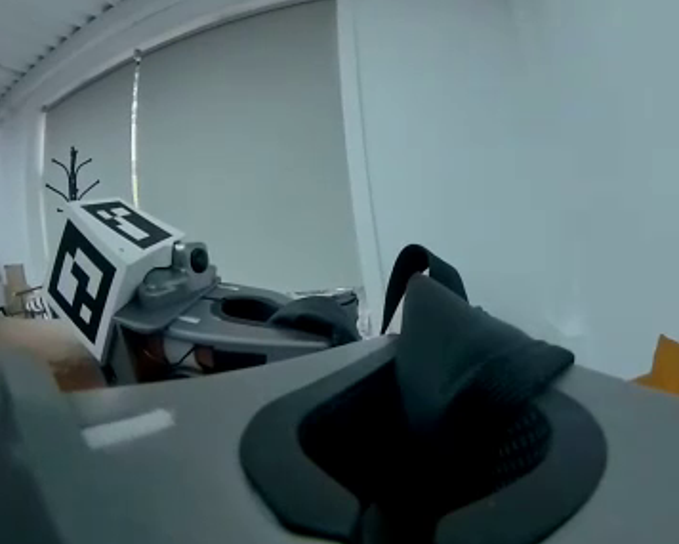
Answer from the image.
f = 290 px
<question>Find the distance between the spot at [615, 304] and the camera.</question>
<answer>About 0.83m</answer>
<question>The spot at [363, 14] is how far from the spot at [250, 140]?</question>
<answer>About 1.03m</answer>
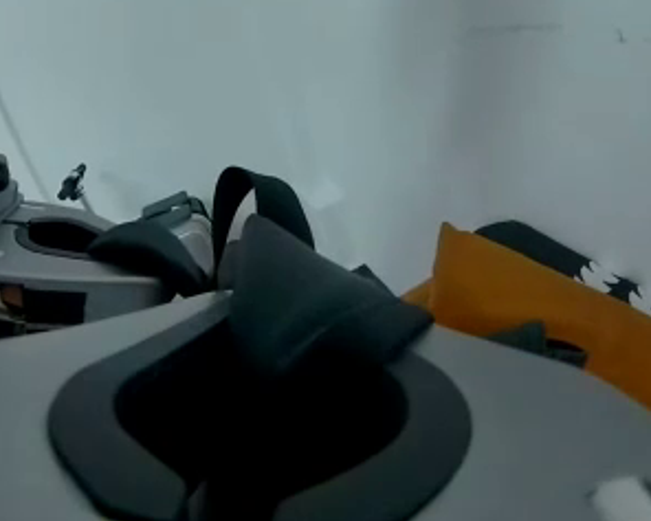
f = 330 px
<question>Find the distance between the spot at [124, 240] and the camera.</question>
<answer>About 0.16m</answer>
<question>The spot at [333, 157] is how far from the spot at [480, 176]?</question>
<answer>About 0.63m</answer>
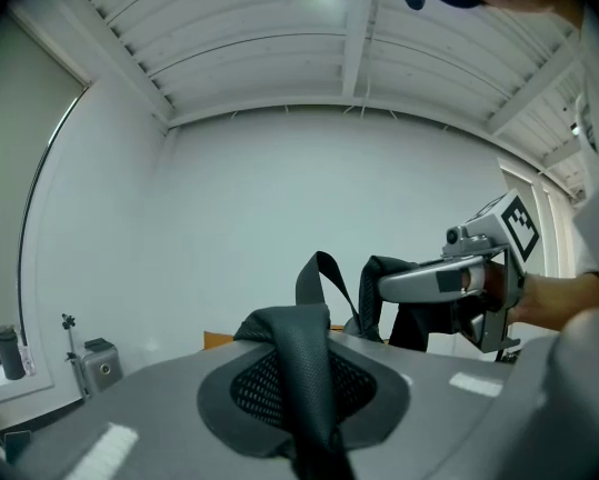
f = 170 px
<question>Find the distance between the spot at [208, 233] and the camera.</question>
<answer>About 1.33m</answer>
<question>The spot at [208, 233] is how far from the spot at [388, 203]?</question>
<answer>About 1.53m</answer>
